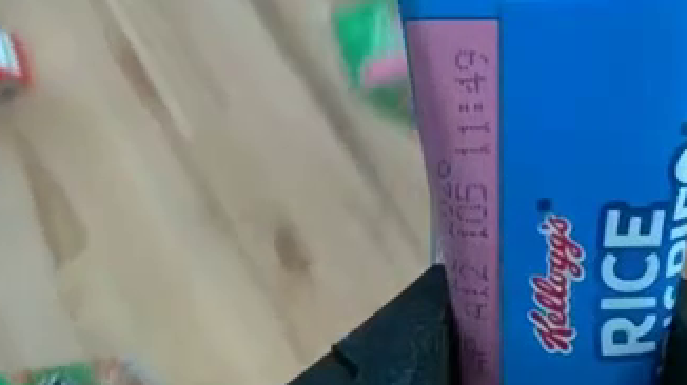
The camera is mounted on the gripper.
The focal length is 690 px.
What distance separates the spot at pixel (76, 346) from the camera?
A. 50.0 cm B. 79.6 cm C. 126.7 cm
A.
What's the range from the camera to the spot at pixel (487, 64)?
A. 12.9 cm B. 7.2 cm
B.
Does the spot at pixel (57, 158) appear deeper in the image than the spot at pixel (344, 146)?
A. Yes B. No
A.
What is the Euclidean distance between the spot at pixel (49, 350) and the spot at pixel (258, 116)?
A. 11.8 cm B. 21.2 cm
B.
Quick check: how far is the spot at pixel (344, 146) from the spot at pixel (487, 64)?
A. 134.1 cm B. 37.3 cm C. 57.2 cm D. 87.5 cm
B.
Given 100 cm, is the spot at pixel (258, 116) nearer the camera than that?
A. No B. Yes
B.
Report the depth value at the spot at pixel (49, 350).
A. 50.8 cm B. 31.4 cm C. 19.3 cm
A.
